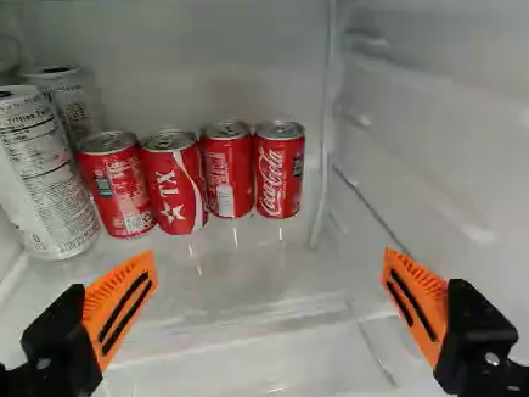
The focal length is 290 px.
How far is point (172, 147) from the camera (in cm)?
27.2
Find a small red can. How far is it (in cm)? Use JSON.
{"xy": [277, 144], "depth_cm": 29.6}
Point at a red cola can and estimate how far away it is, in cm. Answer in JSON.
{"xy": [169, 151], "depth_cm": 26.8}
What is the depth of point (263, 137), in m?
0.299
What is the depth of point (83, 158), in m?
0.265
